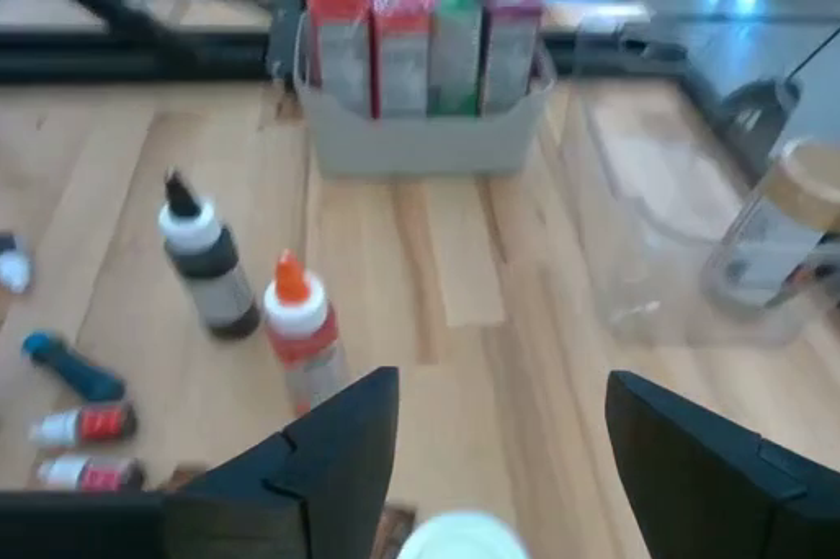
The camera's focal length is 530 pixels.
Could you tell me the side and height adjustment to line the gripper up with the white-lidded jar located at column 463, row 553? I need it in mm. -> left: 11 and down: 81
How far should the hand move laterally to line up with the tan-lidded jar located at column 786, row 221? I need it in mm. -> right: 178
What forward advance puts the fingertips level with the tan-lidded jar located at column 786, row 221? I need it in mm. Leave out the unit. -> 208
would 10 mm of forward travel leave the gripper short of the white-lidded jar located at column 463, row 553
Reply YES or NO. -> YES.
